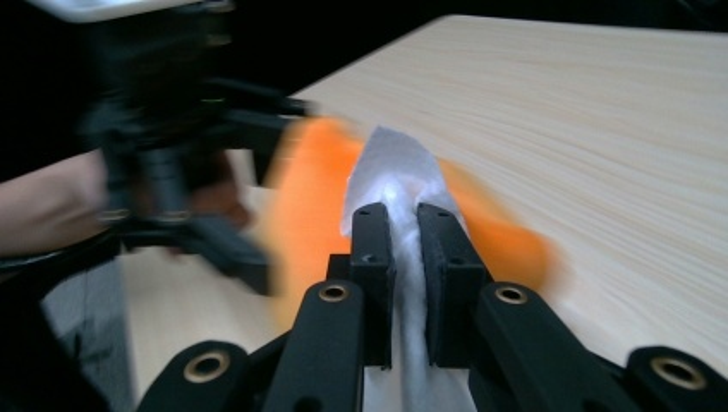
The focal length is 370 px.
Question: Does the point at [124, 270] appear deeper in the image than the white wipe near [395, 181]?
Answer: Yes

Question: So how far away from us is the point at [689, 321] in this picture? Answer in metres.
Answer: Somewhere near 0.186 m.

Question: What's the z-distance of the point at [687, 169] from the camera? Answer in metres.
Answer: 0.258 m or so.

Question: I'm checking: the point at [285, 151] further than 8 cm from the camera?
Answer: Yes

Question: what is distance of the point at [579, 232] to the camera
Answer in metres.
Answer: The camera is 0.243 m from the point at [579, 232].

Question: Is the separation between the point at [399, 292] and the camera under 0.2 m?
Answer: Yes

